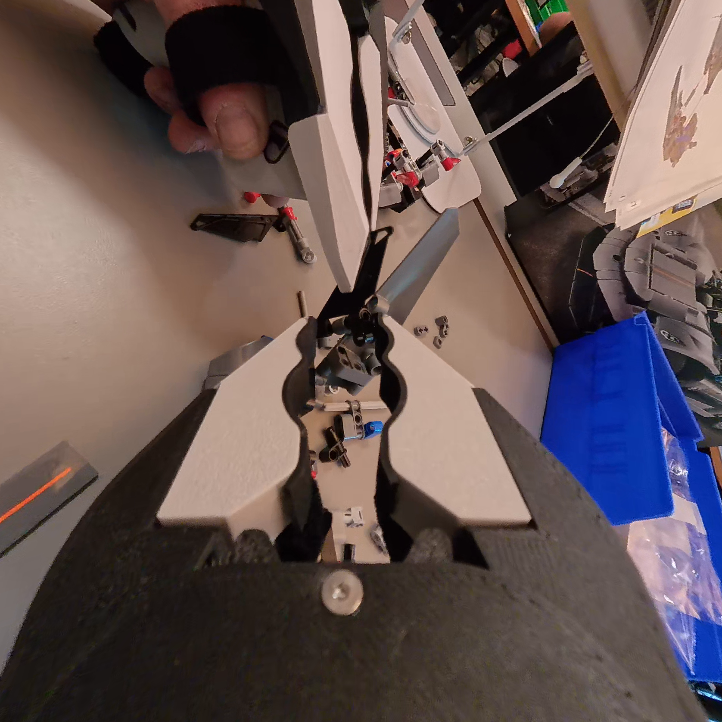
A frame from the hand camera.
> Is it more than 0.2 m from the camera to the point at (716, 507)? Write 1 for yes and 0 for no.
1
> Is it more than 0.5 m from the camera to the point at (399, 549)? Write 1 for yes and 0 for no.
0
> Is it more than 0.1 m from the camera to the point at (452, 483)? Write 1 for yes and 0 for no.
0
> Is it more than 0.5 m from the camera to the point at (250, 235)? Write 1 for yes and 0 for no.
0
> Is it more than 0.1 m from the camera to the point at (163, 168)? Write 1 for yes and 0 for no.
1
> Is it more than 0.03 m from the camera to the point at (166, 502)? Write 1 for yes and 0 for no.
1
